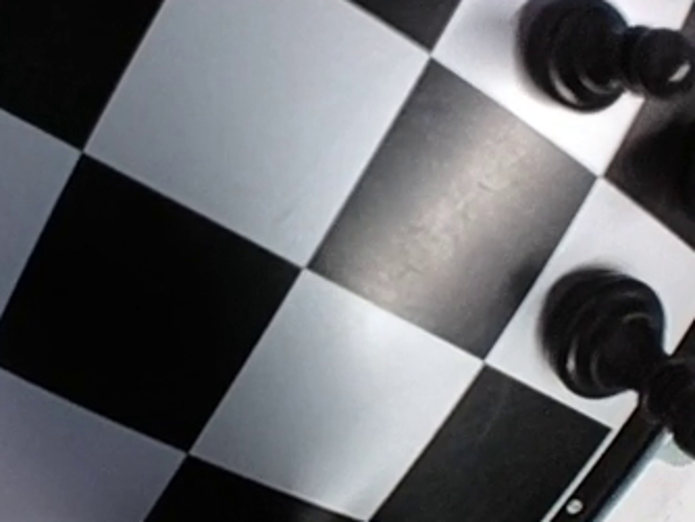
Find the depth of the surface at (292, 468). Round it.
About 4 inches.
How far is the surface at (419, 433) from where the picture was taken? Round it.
About 4 inches.
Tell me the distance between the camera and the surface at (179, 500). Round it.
About 4 inches.
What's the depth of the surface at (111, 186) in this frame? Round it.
About 3 inches.
